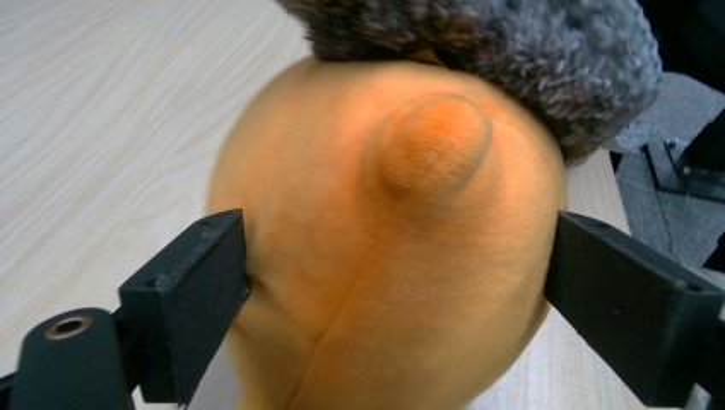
Could you check if the orange plush toy seen at [385, 257] is closer to the camera than 5 cm?
A. Yes B. No
B
distance the surface at [525, 23] and the orange plush toy seen at [385, 257]
A. 10.2 cm B. 4.0 cm C. 6.4 cm
C
The surface at [599, 76] is how far from the camera?
A. 2.9 cm B. 1.6 cm C. 5.2 cm D. 9.3 cm
D
Estimate how far from the lens the surface at [582, 58] is.
A. 16.1 cm B. 9.1 cm
B
Q: distance between the surface at [501, 224] and the surface at [582, 58]?
A. 10.8 cm B. 4.9 cm C. 7.3 cm D. 15.9 cm
B
closer one? the surface at [436, 81] / the surface at [21, 197]
A. the surface at [436, 81] B. the surface at [21, 197]
A
What distance separates the surface at [436, 81] from the surface at [551, 328]?
A. 6.0 cm B. 12.3 cm
B
